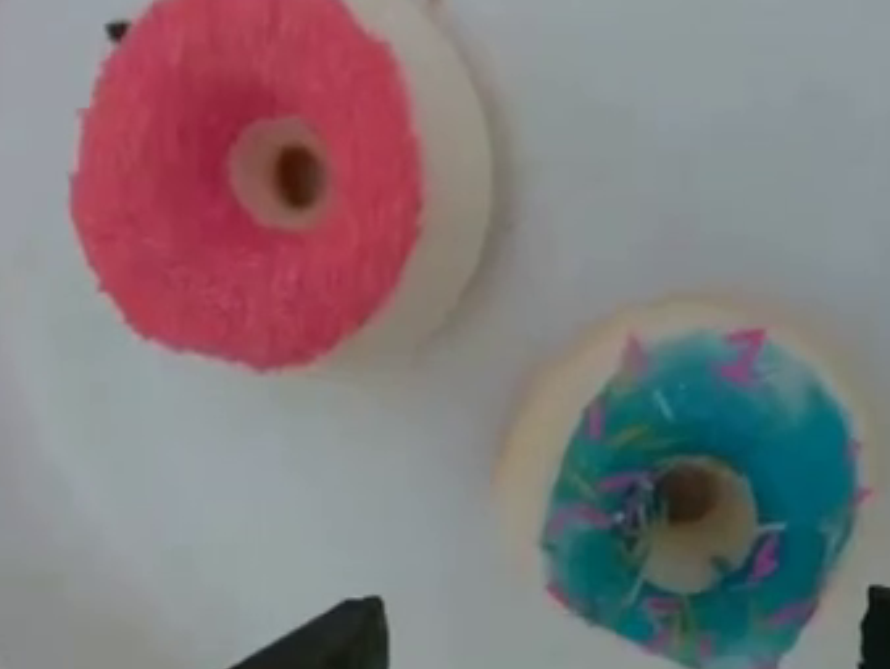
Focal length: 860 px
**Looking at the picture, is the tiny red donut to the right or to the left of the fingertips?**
left

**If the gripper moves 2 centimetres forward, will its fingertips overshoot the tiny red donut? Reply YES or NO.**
YES

